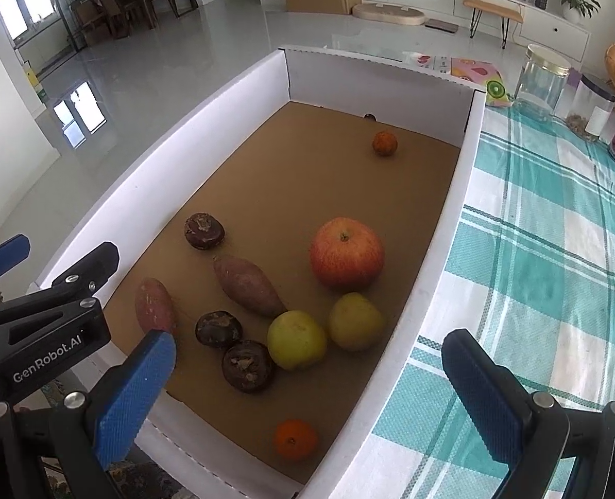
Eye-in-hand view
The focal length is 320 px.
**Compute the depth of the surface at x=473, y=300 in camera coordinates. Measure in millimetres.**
Its depth is about 282 mm.

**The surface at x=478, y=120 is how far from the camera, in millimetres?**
About 280 mm.

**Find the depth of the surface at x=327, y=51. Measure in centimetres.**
About 39.0 cm from the camera.

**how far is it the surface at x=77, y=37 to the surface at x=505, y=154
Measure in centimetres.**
552.8 cm or so.

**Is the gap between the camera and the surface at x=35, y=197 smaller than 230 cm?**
Yep

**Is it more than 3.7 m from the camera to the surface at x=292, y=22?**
Nope

